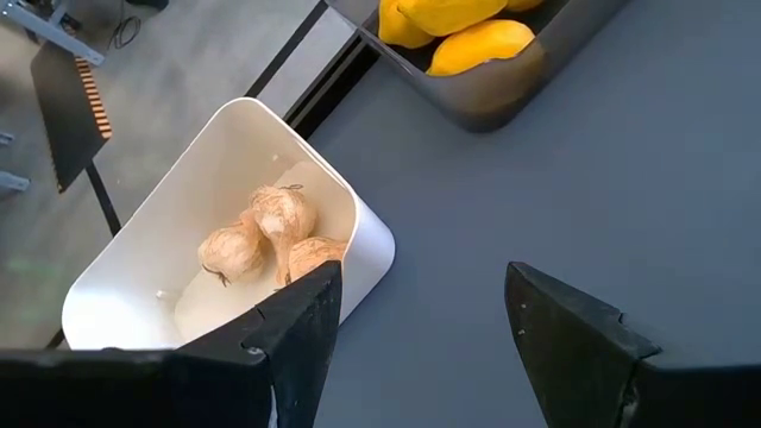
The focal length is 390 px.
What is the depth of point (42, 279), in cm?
219.6
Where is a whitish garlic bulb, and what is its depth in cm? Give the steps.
Position in the image: (283, 213)
Edge pixels: (268, 238), (316, 216)
Size in the image = sqrt((316 - 268)**2 + (238 - 216)**2) = 53 px
True size ~ 3.7 cm
Depth = focal length * true size / size in the image = 390 * 3.7 / 53 = 27.2 cm
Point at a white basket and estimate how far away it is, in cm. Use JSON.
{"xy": [146, 302], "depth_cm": 30.4}
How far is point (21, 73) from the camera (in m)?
3.097
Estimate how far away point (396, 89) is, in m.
0.306
